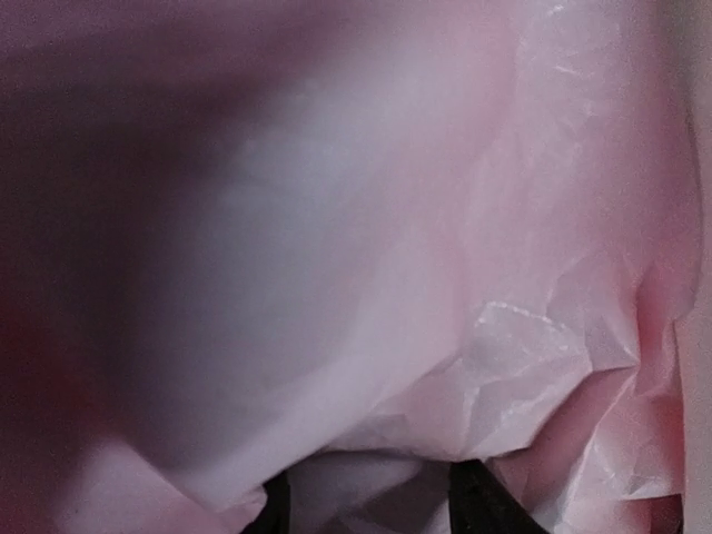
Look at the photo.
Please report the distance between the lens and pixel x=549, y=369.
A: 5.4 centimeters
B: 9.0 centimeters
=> B
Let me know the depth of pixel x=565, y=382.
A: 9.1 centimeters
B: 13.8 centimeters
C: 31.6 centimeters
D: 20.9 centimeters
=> A
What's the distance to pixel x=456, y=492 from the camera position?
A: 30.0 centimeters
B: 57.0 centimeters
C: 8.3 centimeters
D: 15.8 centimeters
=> C
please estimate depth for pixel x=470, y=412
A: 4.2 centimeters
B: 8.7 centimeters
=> B
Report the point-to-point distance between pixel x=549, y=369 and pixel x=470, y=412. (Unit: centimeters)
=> 2.5 centimeters.
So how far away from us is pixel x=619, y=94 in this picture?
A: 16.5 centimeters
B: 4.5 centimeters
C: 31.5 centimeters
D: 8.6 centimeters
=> D
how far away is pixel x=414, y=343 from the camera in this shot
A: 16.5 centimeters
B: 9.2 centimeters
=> B
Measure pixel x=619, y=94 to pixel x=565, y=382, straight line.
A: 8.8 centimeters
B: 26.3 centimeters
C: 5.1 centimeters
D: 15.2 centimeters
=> A
